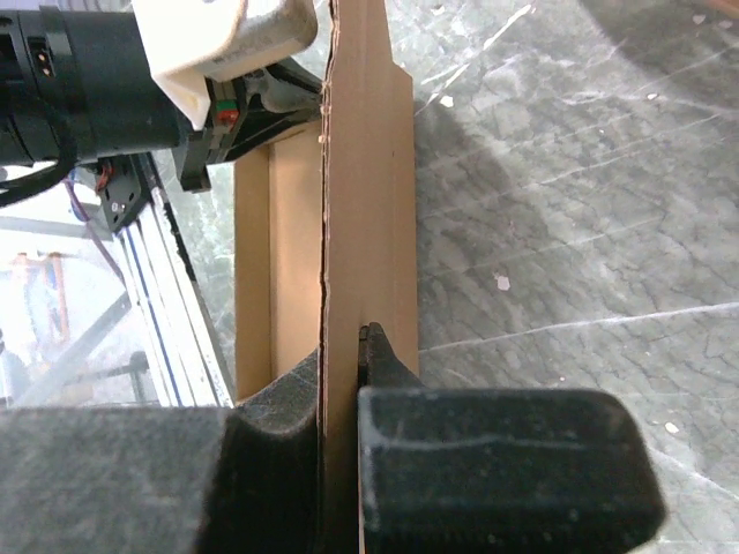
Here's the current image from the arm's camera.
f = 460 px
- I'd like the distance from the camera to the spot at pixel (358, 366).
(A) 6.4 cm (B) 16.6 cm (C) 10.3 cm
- (C)
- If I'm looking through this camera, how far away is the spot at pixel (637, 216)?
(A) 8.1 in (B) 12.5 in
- (A)
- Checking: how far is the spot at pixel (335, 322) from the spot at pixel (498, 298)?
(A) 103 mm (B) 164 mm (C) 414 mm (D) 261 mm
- (B)
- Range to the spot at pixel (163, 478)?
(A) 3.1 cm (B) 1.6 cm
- (A)
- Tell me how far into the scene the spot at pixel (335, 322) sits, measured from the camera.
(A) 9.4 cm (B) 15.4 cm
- (A)
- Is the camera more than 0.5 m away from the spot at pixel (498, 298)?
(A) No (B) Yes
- (A)
